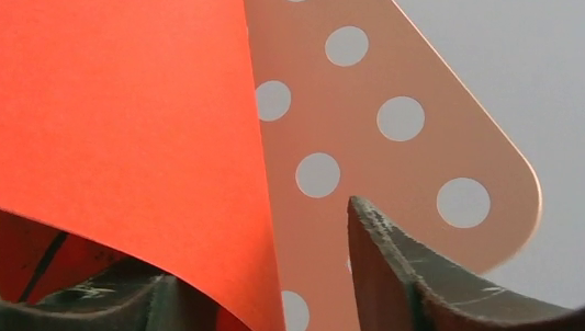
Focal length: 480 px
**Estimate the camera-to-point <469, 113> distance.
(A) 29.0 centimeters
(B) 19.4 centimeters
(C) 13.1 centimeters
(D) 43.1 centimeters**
(B) 19.4 centimeters

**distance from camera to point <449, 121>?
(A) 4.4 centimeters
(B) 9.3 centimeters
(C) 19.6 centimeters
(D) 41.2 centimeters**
(C) 19.6 centimeters

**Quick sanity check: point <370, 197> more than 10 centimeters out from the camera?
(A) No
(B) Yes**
(B) Yes

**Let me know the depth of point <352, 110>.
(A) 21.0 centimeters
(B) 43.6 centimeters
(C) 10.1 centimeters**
(A) 21.0 centimeters

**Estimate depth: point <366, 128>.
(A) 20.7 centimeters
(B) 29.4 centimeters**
(A) 20.7 centimeters

